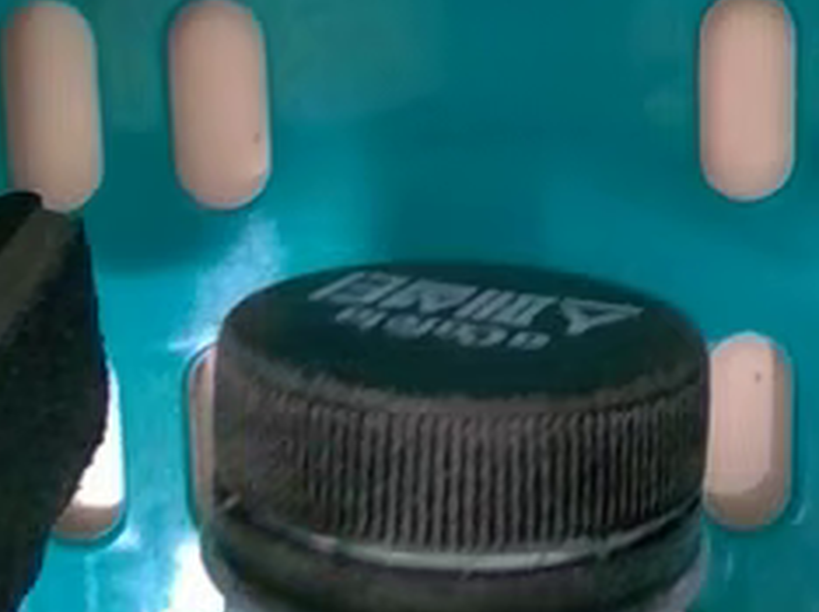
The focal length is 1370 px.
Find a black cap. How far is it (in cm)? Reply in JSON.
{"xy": [460, 449], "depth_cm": 9.4}
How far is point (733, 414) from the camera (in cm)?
15.3
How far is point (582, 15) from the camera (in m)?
0.15
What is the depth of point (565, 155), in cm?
14.8
